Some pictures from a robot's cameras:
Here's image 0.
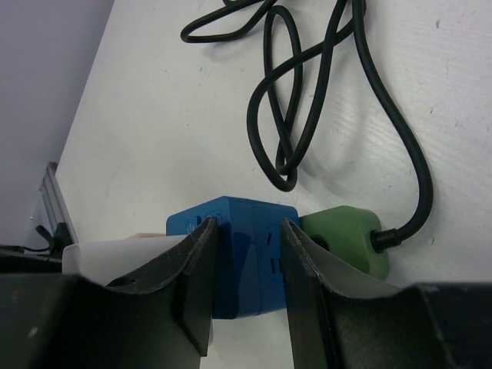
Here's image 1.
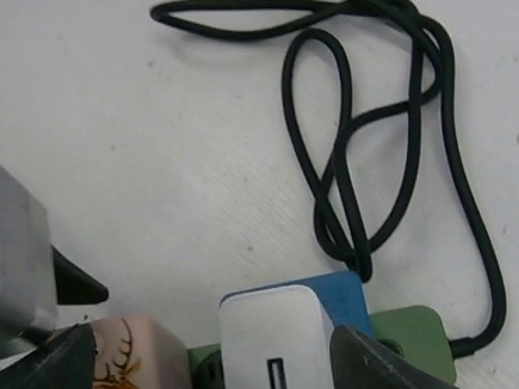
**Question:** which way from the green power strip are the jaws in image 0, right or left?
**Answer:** Left

